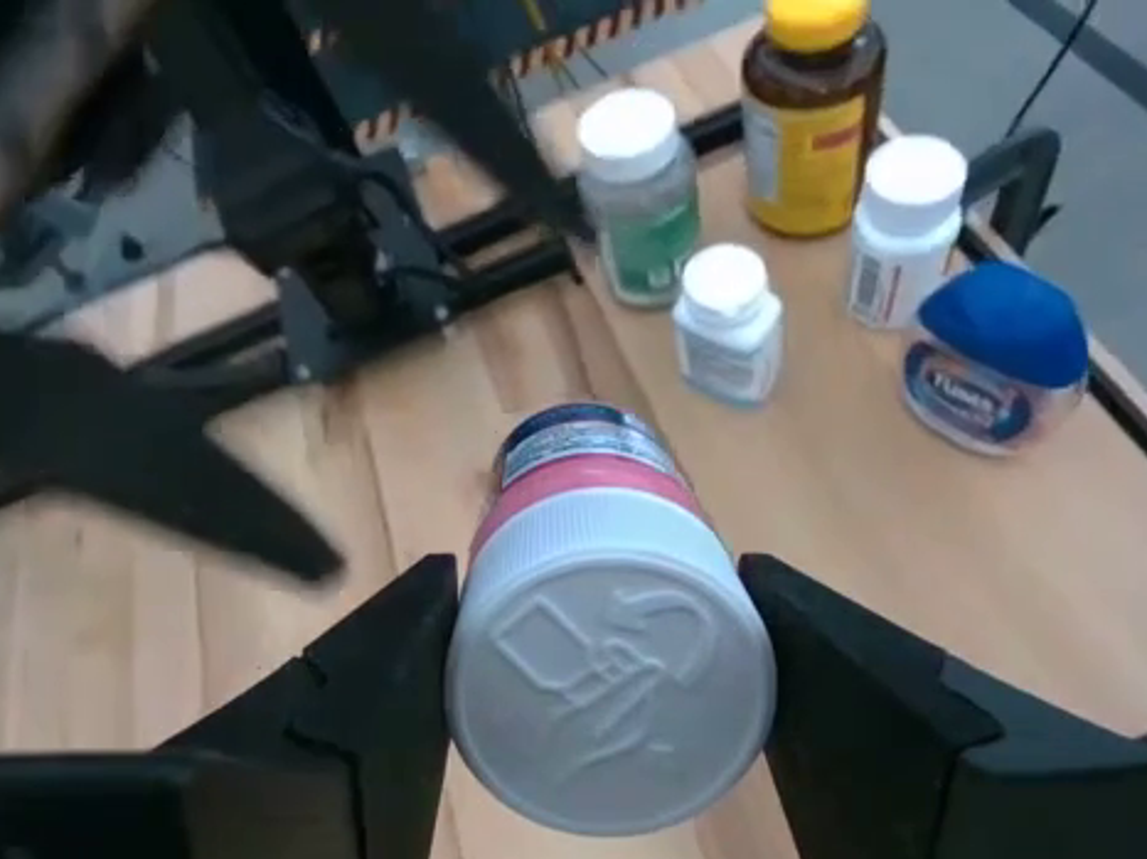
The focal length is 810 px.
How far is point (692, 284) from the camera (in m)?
0.39
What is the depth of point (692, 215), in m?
0.45
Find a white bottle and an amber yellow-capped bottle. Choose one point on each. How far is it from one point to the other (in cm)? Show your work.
White bottle: at (916, 168), depth ≈ 37.4 cm
Amber yellow-capped bottle: at (813, 72), depth ≈ 40.2 cm
Difference in the image plane ≈ 7.0 cm
Depth difference = 40.2 − 37.4 = 2.8 cm
Total distance = √(difference in the image plane² + depth difference²) = √(7.0² + 2.8²) = 7.5 cm
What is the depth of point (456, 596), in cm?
9.4
